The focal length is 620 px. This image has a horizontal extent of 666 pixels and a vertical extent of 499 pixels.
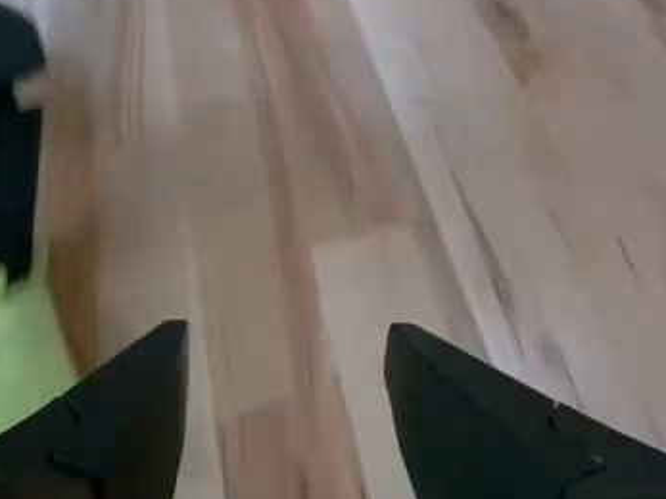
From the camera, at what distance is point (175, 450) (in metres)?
0.090

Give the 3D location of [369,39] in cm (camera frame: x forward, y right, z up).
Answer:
(24.8, 1.3, 8.3)

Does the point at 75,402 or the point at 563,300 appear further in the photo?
the point at 563,300

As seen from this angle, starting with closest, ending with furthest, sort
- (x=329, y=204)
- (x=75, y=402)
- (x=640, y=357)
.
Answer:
(x=75, y=402)
(x=640, y=357)
(x=329, y=204)

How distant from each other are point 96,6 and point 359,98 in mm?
173

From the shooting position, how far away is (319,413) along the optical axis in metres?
0.186

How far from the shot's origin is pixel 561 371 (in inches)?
6.86

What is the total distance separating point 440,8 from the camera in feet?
0.801

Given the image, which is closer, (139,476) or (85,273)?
(139,476)

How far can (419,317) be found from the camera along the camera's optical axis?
19.1 cm

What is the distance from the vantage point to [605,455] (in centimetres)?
6.8

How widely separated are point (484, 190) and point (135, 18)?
20.1 cm

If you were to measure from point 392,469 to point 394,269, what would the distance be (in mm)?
60

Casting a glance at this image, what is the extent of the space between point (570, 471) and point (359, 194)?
0.518 feet

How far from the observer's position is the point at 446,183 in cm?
20.9

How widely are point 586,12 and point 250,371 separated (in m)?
0.166

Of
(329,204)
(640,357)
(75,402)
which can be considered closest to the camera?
(75,402)

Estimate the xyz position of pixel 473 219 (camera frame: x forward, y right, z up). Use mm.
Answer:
(201, 42, 9)

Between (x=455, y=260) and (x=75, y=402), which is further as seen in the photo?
(x=455, y=260)

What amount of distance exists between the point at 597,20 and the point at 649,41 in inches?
0.73

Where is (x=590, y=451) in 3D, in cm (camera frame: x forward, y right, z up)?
(6.8, 2.6, -2.1)

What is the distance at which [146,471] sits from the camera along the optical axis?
72 mm

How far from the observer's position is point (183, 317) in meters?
0.213
